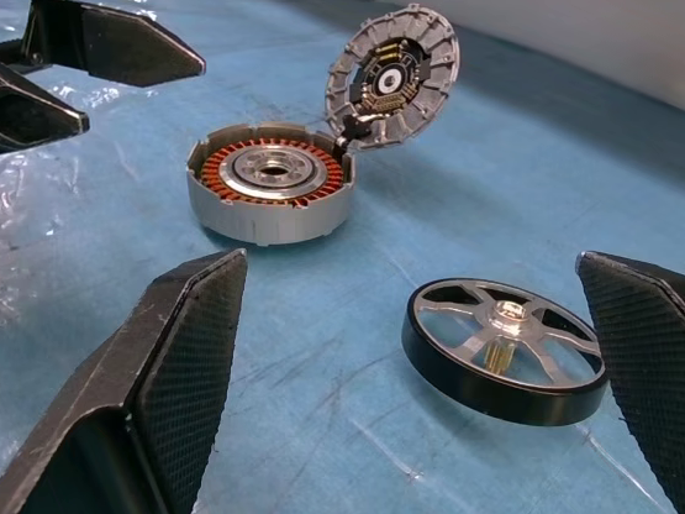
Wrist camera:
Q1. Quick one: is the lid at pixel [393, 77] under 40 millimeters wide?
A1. No

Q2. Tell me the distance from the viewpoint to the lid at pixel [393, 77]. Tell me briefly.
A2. Looks like 296 millimeters.

